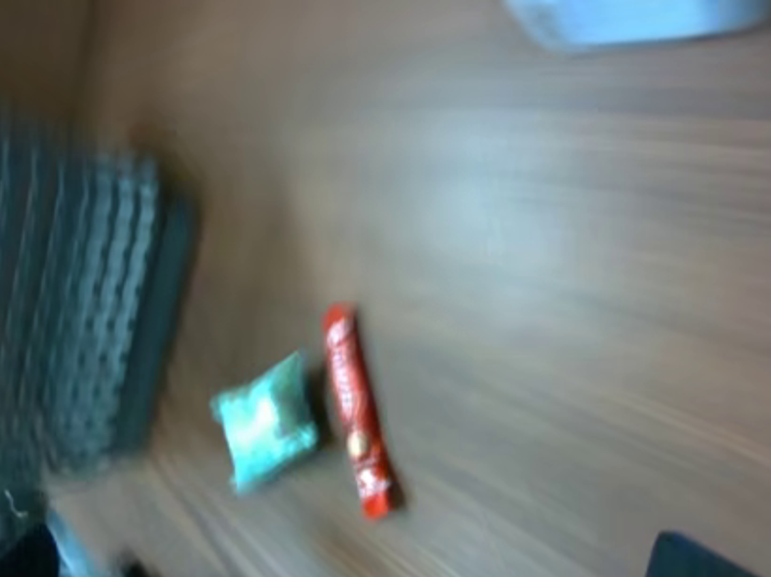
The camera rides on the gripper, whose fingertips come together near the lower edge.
Question: what sideways move puts the gripper in line with the green packet, in centimetres?
Answer: 7.2 centimeters to the left

Question: Along the gripper's forward direction, how far do the fingertips have left to the green packet, in centimetres?
Answer: around 34.1 centimeters

